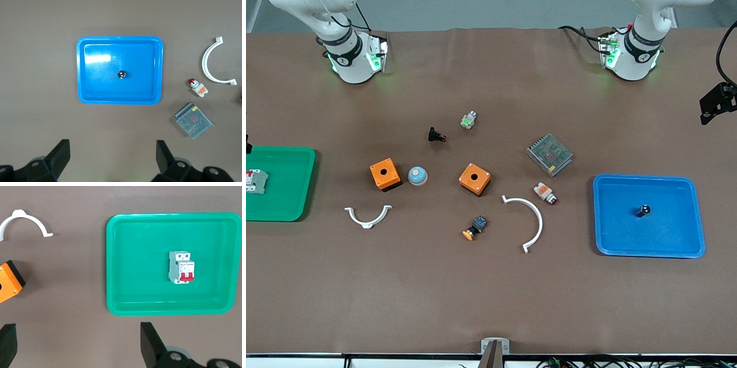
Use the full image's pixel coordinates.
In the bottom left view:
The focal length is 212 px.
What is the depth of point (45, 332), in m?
0.592
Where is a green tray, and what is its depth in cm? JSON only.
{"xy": [135, 303], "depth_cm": 57.1}
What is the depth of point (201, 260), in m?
0.551
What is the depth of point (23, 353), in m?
0.605
